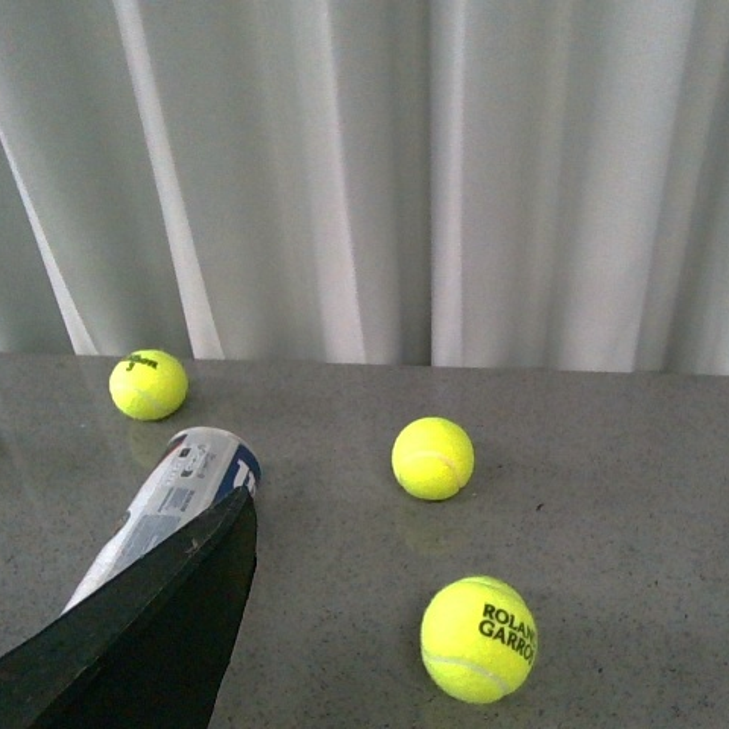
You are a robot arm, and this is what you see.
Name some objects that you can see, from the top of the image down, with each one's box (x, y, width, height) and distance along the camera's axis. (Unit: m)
yellow tennis ball: [109, 349, 79, 72]; 0.571 m
yellow tennis ball: [392, 418, 82, 82]; 0.474 m
white cylindrical can: [64, 427, 197, 185]; 0.433 m
yellow tennis ball: [421, 576, 117, 127]; 0.322 m

